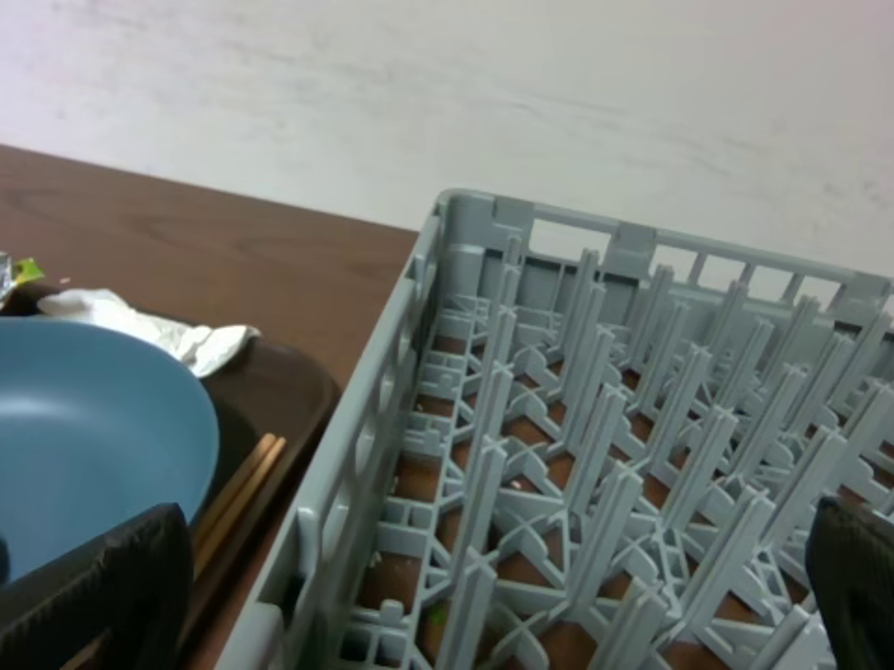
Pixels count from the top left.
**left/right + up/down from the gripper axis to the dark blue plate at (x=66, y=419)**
left 21.8 cm, down 9.3 cm

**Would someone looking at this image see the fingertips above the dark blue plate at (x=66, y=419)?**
no

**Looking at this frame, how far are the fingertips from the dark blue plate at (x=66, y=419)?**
29.7 cm

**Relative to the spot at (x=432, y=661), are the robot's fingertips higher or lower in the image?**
higher

